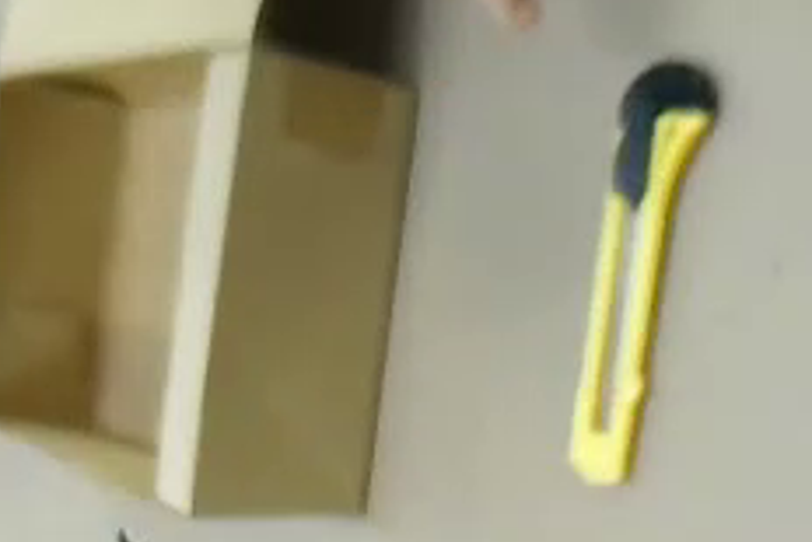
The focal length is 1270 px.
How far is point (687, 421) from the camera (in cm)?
41.3
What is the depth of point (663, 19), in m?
0.443
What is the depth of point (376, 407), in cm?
51.5
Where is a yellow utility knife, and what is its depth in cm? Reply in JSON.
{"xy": [673, 96], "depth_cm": 42.5}
